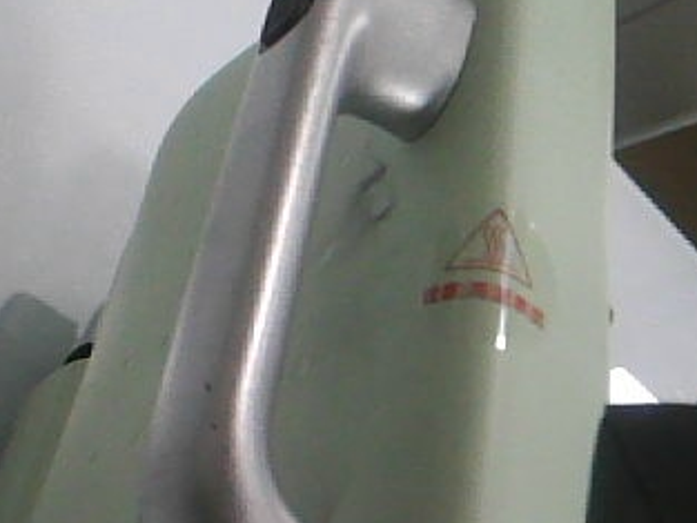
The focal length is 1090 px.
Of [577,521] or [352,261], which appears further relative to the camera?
[352,261]

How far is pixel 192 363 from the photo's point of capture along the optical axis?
16.5 cm

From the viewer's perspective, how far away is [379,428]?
186 mm

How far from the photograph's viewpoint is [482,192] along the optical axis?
0.663 ft

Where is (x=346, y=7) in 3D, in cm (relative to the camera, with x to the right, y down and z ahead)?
(0.0, -4.8, 20.5)

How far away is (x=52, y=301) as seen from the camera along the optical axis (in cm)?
40.9

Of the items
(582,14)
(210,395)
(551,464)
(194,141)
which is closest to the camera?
(210,395)

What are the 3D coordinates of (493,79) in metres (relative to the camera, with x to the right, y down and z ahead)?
(0.029, -0.037, 0.219)

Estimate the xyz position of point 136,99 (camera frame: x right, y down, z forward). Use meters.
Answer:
(-0.092, -0.071, 0.470)

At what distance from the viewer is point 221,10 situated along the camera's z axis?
0.53 m

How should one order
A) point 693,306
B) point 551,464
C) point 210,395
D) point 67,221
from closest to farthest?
point 210,395
point 551,464
point 67,221
point 693,306

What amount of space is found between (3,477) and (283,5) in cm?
22.0

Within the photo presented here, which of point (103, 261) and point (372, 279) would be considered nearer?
point (372, 279)

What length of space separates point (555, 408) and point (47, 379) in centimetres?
24.0

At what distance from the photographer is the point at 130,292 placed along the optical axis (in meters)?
0.30

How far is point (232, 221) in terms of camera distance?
17.9cm

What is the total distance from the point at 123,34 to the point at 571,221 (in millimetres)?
315

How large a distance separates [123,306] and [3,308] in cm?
11.5

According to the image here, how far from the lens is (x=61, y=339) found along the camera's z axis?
0.41m

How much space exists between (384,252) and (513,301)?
3.1 centimetres

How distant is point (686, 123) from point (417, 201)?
1111 millimetres

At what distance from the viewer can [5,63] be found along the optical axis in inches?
16.53

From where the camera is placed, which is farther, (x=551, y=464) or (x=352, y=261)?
(x=352, y=261)
